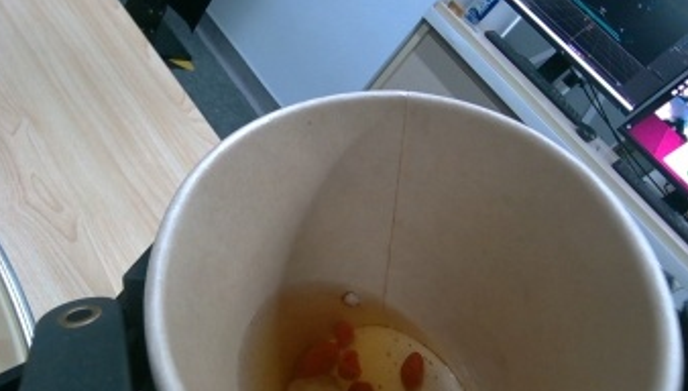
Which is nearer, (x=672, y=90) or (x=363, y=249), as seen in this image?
(x=363, y=249)

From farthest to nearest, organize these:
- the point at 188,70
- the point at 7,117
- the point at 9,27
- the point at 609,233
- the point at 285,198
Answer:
the point at 188,70 → the point at 9,27 → the point at 7,117 → the point at 285,198 → the point at 609,233

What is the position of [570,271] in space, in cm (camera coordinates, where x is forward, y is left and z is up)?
(8.3, -4.2, -1.4)

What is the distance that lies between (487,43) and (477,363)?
147.2 cm

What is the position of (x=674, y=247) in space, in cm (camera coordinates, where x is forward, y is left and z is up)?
(111.3, -82.8, -13.0)

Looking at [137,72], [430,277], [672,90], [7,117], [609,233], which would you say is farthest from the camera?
[672,90]

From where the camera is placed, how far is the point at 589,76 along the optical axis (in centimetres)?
152.7

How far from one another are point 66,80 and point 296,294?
0.38 m

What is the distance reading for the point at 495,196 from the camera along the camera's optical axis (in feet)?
0.31

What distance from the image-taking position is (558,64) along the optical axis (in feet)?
5.45

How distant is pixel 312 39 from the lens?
1593 millimetres

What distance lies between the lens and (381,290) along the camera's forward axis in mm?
134

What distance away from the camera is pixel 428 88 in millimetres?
1415

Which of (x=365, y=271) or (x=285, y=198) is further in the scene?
(x=365, y=271)

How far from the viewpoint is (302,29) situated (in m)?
1.61

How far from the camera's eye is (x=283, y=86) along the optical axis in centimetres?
169.2

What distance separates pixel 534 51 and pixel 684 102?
57.0 centimetres

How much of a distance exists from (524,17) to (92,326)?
1817mm

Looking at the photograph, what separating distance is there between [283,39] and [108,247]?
1.48m

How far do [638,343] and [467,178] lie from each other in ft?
0.14

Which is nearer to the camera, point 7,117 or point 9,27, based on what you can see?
point 7,117

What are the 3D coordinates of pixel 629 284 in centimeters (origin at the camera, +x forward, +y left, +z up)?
(7.0, -4.5, -1.4)

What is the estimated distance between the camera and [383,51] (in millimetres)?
1463
